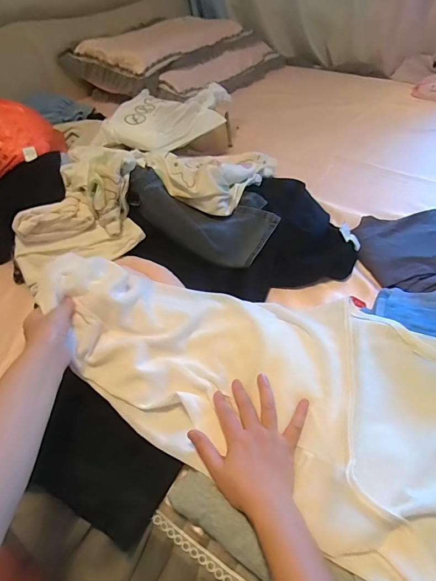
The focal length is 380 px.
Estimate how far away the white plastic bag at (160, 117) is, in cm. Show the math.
Edge pixels: (90, 144), (227, 132)
Actual span ≈ 37.0 cm
Span in the image = √((227 − 90)² + (144 − 132)²) = 138 px
Distance = focal length × actual span / span in the image = 380 × 37.0 / 138 = 101.9 cm
